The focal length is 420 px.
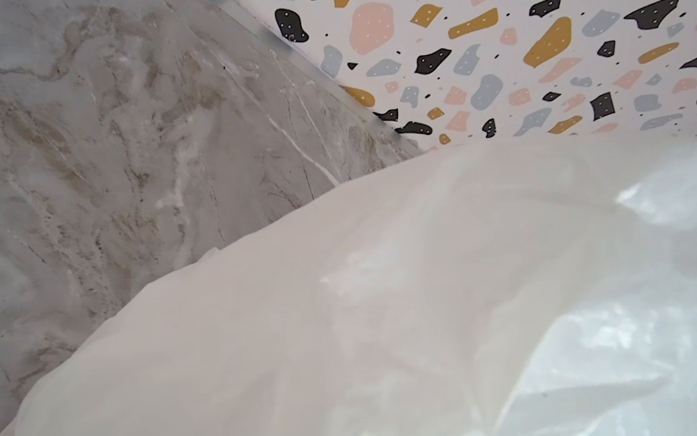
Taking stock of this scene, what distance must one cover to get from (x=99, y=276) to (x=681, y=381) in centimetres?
28.6

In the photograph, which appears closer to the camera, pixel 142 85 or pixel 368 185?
pixel 368 185

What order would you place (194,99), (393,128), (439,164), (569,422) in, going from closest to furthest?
(569,422)
(439,164)
(194,99)
(393,128)

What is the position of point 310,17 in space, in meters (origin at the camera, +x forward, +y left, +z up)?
(0.505, 0.048, 0.200)

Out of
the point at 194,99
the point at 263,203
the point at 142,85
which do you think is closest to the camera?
the point at 142,85

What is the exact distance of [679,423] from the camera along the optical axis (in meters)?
0.089

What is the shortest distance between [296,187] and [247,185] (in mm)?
67

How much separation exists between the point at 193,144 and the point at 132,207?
83mm

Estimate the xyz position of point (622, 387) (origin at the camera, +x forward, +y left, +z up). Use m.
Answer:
(0.082, -0.049, -0.029)

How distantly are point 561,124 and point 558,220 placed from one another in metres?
0.673

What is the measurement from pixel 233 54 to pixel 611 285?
15.93 inches

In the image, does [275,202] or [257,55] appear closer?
[275,202]

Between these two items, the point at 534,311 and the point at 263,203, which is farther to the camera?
the point at 263,203

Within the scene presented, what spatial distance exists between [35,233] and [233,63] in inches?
9.68

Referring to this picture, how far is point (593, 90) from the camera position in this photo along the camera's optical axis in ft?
2.122

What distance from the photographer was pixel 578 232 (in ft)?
0.295

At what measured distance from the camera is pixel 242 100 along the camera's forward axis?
413 mm

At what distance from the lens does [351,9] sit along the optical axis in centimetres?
50.4

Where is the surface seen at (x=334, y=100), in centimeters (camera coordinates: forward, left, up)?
(53.9, 2.3, 12.6)

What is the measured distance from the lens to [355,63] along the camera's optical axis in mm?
566

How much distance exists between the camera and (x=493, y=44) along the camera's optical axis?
1.854ft

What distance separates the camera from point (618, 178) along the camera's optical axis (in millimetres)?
99

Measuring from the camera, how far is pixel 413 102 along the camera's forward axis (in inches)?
25.09
